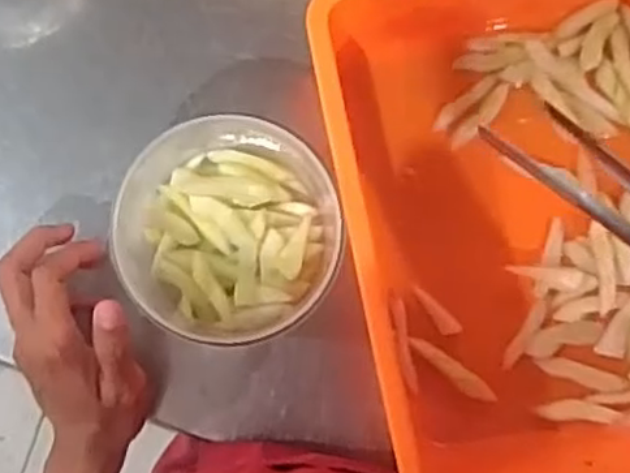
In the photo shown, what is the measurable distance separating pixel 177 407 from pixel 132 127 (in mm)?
188

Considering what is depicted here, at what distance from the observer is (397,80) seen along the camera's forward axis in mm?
570

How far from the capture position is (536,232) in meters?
0.56

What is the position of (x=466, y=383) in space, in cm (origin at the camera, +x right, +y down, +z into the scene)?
(8.7, 8.8, 56.0)

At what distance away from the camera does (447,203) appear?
56.8 cm

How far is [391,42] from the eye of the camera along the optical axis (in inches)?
22.33

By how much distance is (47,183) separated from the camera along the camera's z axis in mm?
567

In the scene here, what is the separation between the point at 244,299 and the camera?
1.734 ft

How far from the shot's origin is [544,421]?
55.6 cm

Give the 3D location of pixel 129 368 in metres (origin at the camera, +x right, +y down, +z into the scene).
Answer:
(-0.108, 0.074, 0.489)

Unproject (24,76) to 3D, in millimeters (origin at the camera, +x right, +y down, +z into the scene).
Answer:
(-203, -112, 573)

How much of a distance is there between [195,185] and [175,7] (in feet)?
0.43

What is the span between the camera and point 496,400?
0.56 metres

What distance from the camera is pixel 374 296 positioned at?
0.47 meters
